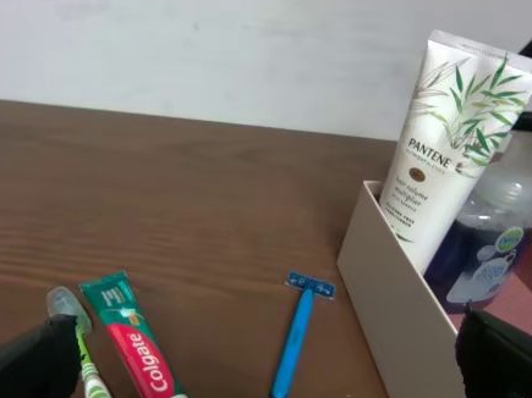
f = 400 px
> Which side of the toothpaste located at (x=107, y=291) is its far side from the gripper, right or left, as the camera sees it?
left
> From the camera's view, which side of the toothpaste, left or right, is farther from the gripper?
left
